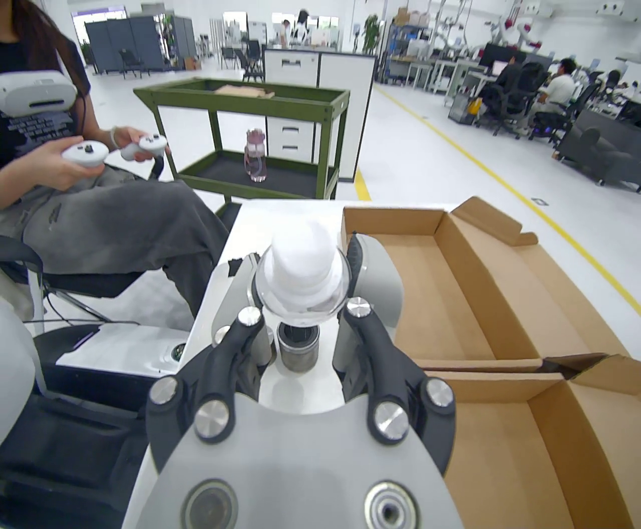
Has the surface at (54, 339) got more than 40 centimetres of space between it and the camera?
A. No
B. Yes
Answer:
B
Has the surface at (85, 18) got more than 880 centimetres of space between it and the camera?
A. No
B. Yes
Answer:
A
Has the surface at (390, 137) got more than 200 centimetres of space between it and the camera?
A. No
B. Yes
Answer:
B
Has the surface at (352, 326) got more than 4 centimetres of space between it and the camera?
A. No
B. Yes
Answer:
B
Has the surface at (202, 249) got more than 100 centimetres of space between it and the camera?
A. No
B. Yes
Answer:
A
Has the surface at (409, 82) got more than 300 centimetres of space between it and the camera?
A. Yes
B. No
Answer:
A
